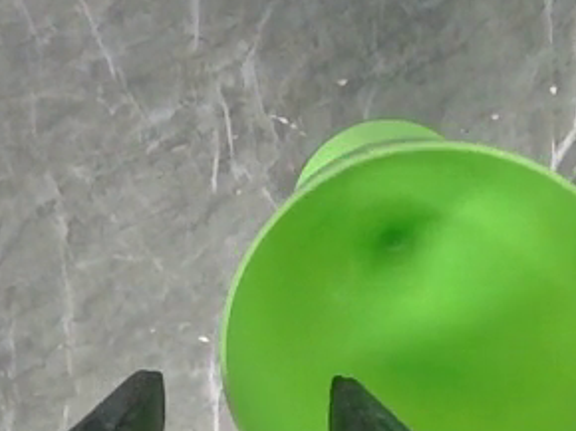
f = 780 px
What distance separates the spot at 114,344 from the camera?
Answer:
329 mm
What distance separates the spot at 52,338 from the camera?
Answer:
330 mm
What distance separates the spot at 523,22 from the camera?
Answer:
297 mm
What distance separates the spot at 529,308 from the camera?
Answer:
191 mm
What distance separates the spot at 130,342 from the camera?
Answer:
328 mm
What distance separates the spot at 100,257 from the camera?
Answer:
322 mm
